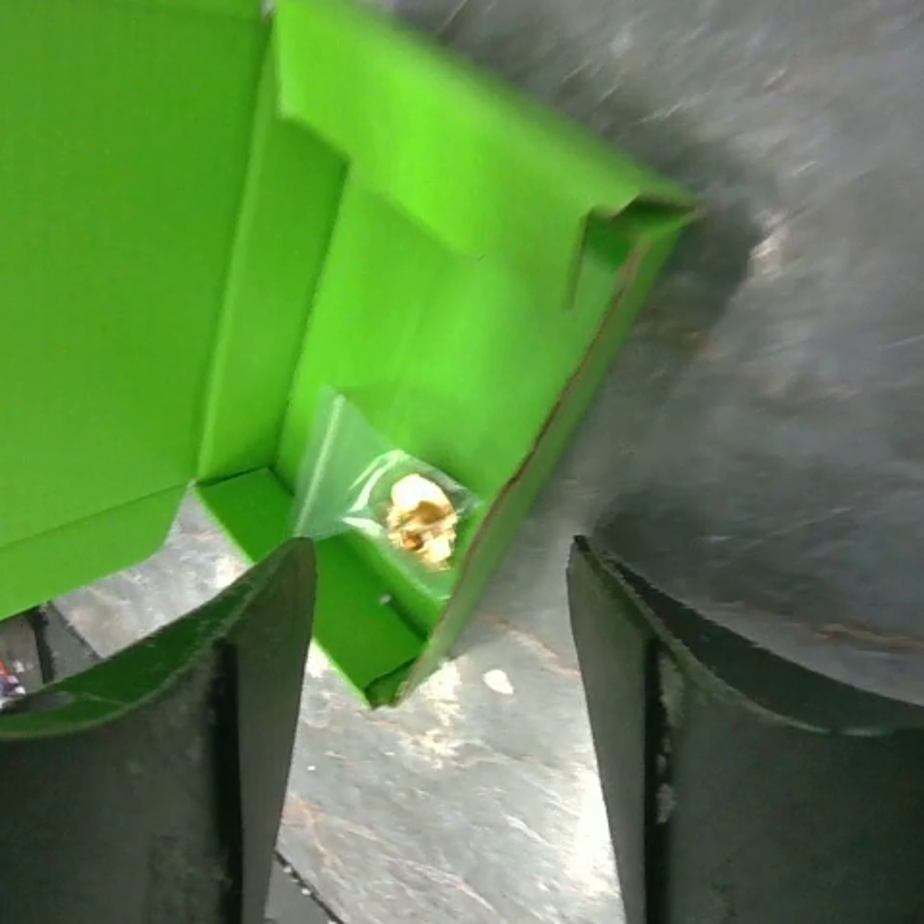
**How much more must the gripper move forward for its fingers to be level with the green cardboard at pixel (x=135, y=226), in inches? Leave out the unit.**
1.7

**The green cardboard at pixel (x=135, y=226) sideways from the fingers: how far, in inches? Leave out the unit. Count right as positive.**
-2.2

